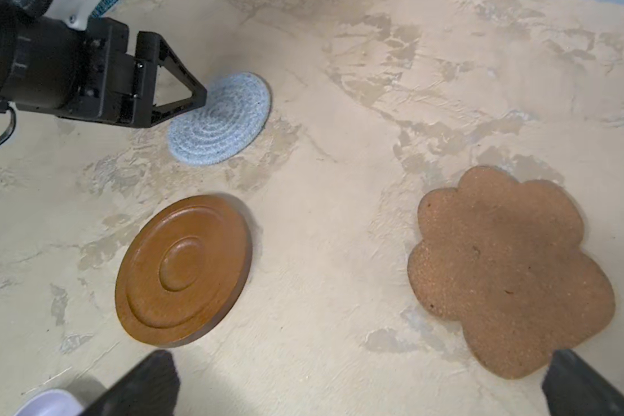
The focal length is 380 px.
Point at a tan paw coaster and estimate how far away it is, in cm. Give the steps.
Pixel: (507, 264)
Endpoints: (429, 312), (585, 223)
Apparent size = √((585 − 429)² + (312 − 223)²) = 180 px
True size ≈ 11.3 cm
Depth = focal length × true size / apparent size = 380 × 11.3 / 180 = 23.9 cm
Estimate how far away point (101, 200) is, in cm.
36.5
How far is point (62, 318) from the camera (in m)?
0.308
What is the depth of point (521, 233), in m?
0.251
